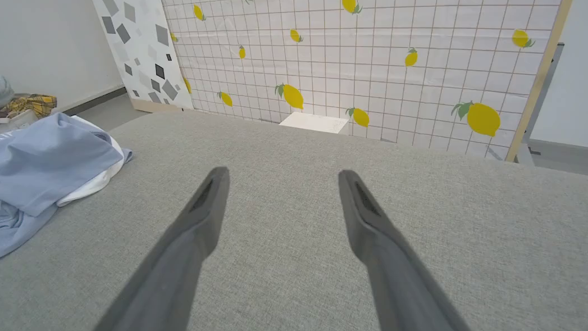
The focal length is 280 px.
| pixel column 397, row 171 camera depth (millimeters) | 353 |
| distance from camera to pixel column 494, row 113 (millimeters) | 758 |
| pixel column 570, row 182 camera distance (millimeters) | 325 |
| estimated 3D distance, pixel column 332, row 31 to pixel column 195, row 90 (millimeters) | 728 |
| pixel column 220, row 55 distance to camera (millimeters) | 1084 |
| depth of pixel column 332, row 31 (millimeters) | 835 |
